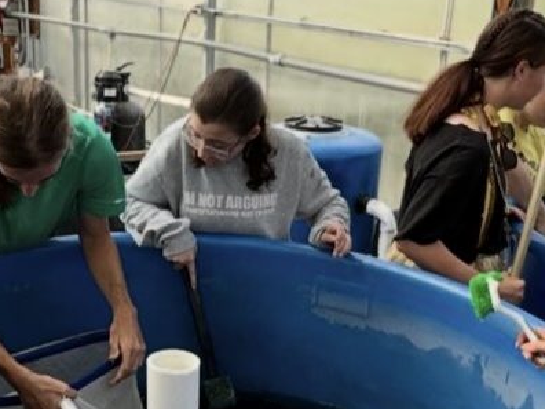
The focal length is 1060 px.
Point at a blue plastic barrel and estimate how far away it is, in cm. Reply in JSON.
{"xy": [344, 170], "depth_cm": 337.5}
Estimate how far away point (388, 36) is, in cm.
476.2
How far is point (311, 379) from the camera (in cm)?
268.8
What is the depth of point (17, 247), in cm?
242.2
